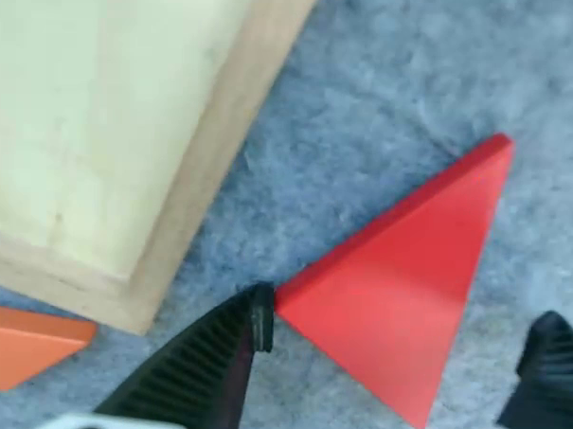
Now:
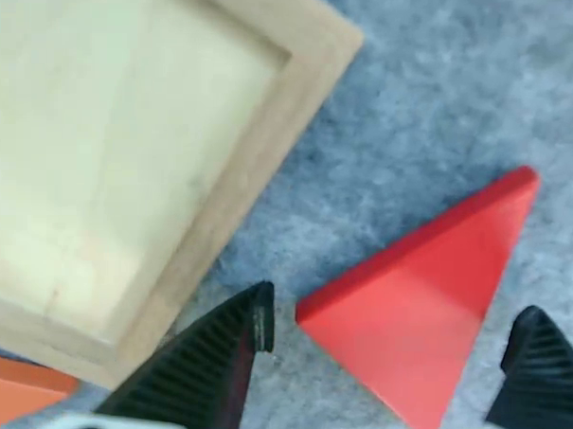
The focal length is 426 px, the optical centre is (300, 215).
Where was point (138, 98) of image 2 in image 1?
out of view
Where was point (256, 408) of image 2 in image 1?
[293, 349]
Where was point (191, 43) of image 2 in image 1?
out of view
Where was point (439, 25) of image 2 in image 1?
out of view
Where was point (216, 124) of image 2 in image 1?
out of view
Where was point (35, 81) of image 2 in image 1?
out of view
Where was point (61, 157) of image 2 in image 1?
[49, 37]
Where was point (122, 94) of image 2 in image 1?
out of view
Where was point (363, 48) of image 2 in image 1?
out of view
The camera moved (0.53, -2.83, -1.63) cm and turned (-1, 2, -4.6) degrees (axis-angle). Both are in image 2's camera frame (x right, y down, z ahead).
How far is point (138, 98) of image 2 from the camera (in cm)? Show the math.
In image 1: out of view, so can't triangulate
Depth ≈ 9.4 cm
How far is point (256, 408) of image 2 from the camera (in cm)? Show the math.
In image 1: (293, 349)
Lens distortion: small
Corrected for the turn = (293, 349) rotated by (1, -2, 4.6) degrees = (268, 340)
Parallax in y = 340 - 408 = -68 px
Pixels from centre = 340 - 215 = 125 px
Depth = (focal length × move down - pixels from centre × move ahead) / parallax = (426 × (-2.83) - 125 × (-1.63)) / (-68) = (-1205.58 - (-203.75)) / (-68) = -1001.83 / (-68) = 14.7 cm
